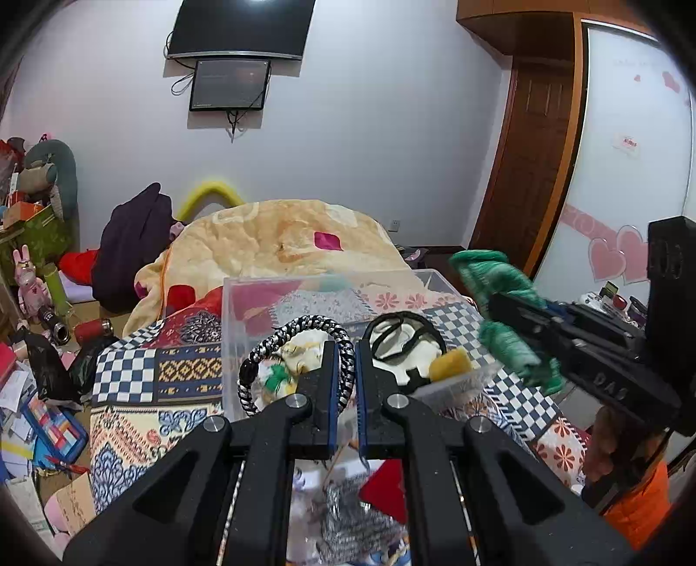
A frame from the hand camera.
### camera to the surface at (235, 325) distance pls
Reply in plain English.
The surface at (235, 325) appears at a camera distance of 0.252 m.

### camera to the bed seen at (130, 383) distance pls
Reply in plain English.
The bed seen at (130, 383) appears at a camera distance of 0.194 m.

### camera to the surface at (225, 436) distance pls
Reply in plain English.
The surface at (225, 436) appears at a camera distance of 0.061 m.

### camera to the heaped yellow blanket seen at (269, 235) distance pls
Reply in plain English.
The heaped yellow blanket seen at (269, 235) appears at a camera distance of 0.744 m.

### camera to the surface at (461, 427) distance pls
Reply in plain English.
The surface at (461, 427) appears at a camera distance of 0.070 m.

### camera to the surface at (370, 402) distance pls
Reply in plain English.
The surface at (370, 402) appears at a camera distance of 0.083 m.

